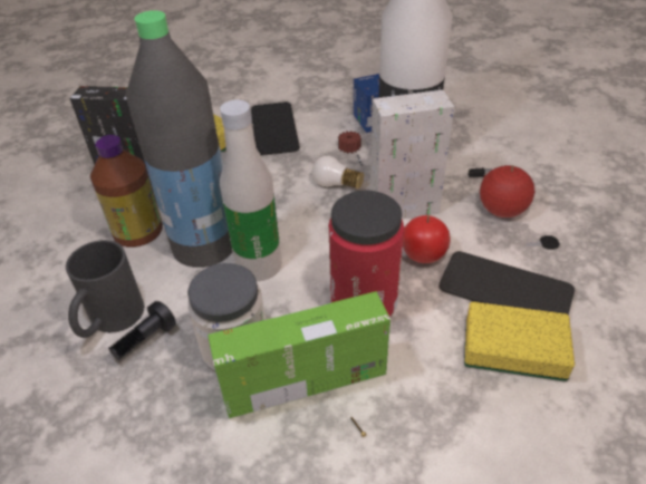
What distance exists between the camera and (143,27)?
577 mm

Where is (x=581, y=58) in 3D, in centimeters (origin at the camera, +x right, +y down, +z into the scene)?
(49.2, -34.9, 113.9)

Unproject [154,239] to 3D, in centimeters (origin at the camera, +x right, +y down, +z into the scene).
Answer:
(-23.1, -0.4, 80.7)

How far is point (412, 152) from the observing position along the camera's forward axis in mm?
746

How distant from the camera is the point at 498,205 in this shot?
2.571 ft

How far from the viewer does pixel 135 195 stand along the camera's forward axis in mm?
748

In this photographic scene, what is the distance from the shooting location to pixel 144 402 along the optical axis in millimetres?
624

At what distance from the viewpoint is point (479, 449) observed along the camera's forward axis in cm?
57.5

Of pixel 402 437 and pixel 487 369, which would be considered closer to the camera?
pixel 402 437

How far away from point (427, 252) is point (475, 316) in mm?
106

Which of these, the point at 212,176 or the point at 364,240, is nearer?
the point at 364,240

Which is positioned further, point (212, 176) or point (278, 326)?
point (212, 176)

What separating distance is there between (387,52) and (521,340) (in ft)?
1.282

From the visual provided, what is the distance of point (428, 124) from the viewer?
72.2 centimetres

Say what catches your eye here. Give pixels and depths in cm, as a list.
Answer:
- jar [366, 247]: 60.1 cm
- phone [275, 128]: 98.4 cm
- bottle [125, 194]: 73.9 cm

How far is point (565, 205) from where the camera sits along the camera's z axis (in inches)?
32.75

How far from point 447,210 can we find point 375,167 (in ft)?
0.437

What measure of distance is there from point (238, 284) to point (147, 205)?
0.241 metres
